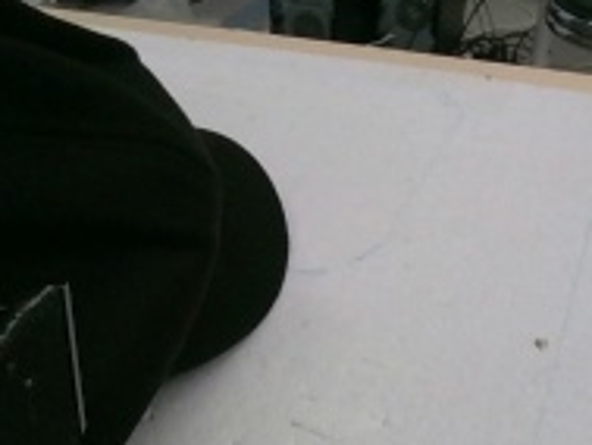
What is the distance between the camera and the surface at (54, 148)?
Roughly 16.9 cm.
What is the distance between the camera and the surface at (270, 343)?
Roughly 22.2 cm.
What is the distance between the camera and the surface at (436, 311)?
Roughly 23.1 cm.
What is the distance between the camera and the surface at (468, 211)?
Roughly 28.1 cm.
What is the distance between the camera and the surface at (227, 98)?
Roughly 38.2 cm.
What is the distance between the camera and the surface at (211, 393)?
Roughly 20.4 cm.
